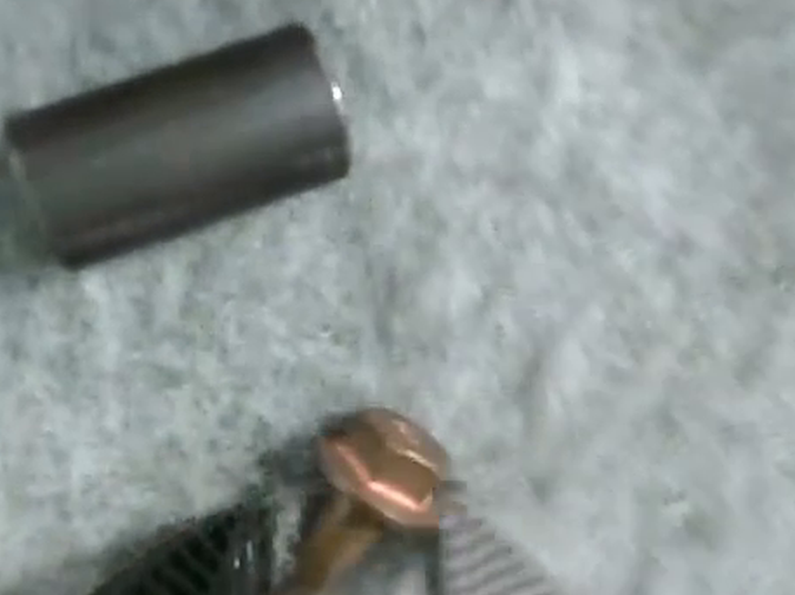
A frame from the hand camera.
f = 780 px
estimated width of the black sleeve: 0.7 in
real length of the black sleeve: 1.4 in
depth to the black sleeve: 3.4 in
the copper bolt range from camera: 4.2 in
